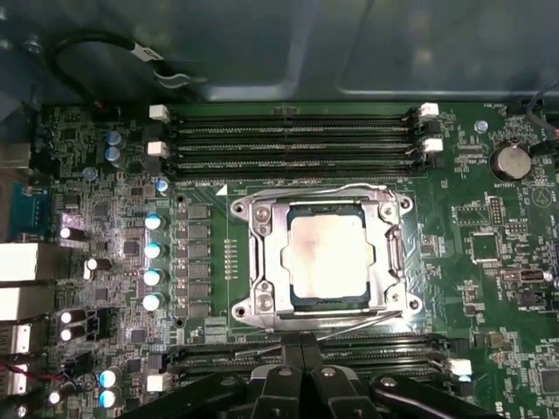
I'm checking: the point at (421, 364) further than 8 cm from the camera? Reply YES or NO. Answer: YES.
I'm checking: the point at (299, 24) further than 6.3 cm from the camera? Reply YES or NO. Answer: YES.
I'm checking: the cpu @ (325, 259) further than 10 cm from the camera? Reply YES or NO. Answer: YES.
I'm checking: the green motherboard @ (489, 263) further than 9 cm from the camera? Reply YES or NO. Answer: YES.
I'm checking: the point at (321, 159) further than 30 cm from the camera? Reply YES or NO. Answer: NO.
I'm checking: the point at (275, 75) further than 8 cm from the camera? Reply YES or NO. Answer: YES.
